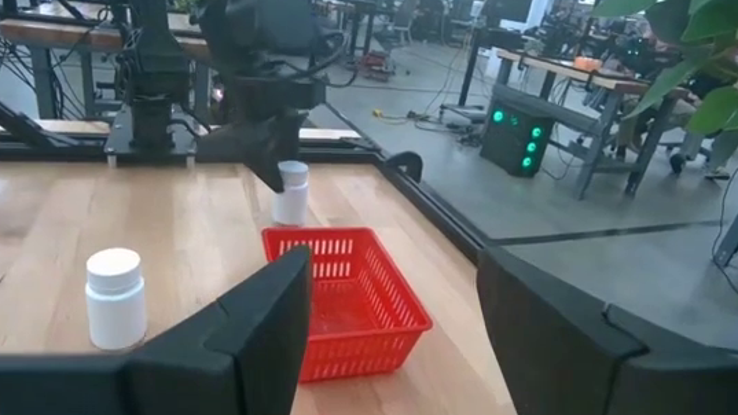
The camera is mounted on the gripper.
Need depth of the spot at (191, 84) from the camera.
Approx. 0.64 m.
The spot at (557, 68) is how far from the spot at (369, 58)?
Approx. 2.35 m.
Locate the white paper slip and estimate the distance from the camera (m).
This image doesn't seem to have a white paper slip in it.
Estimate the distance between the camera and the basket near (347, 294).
Approx. 0.45 m.
